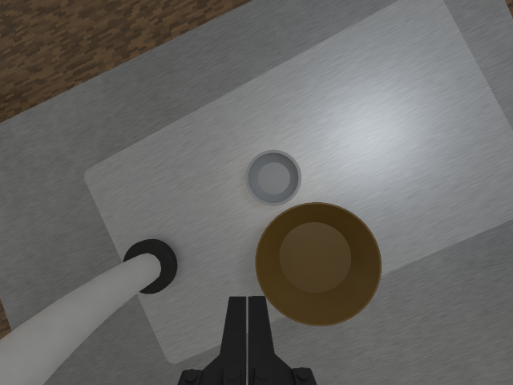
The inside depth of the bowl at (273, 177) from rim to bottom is 2 centimetres.
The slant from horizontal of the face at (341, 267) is 0°.
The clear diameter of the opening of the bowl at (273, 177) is 8 centimetres.
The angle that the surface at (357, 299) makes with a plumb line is 36°.
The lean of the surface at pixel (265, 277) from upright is 35°.
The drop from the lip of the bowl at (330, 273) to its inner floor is 4 centimetres.
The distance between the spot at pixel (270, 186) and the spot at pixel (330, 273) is 17 centimetres.
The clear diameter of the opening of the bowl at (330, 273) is 17 centimetres.
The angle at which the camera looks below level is 83°.
